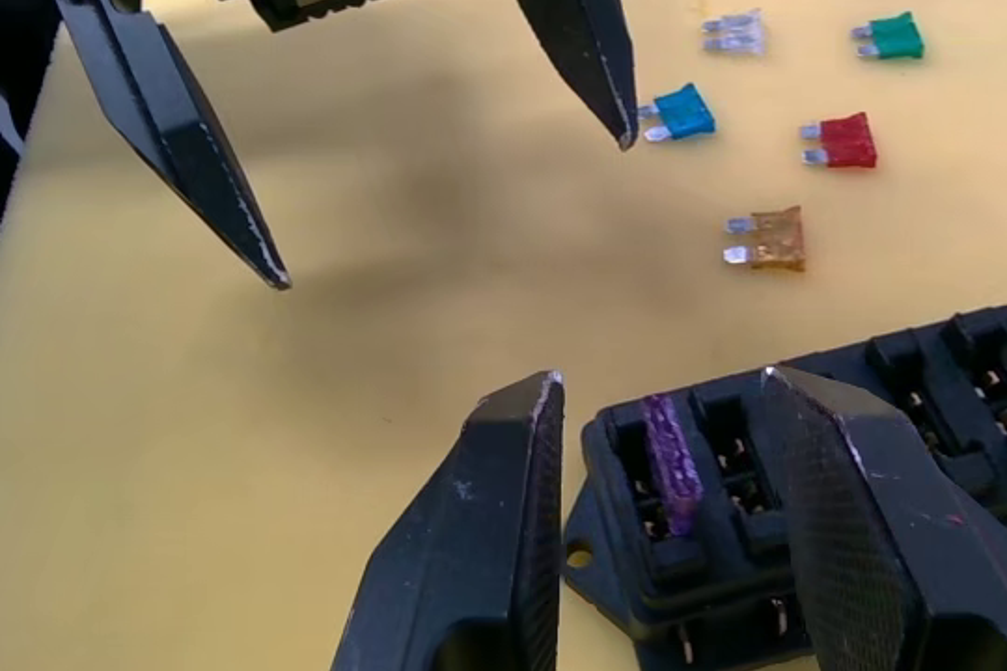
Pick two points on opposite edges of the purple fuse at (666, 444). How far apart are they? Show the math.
True span: about 2.2 cm
Opposite edges: (652, 398), (691, 524)
Apparent span = sqrt((691 - 652)^2 + (524 - 398)^2) = 132 px
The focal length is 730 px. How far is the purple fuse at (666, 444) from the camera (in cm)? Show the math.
Depth = focal length * true span / apparent span = 730 * 2.2 / 132 = 12.2 cm
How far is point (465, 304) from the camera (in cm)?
16.8
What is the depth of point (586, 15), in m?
0.150
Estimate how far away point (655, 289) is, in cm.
16.7
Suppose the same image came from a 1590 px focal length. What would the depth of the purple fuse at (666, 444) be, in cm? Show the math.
Depth = focal length * true span / apparent span = 1590 * 2.2 / 132 = 26.5 cm
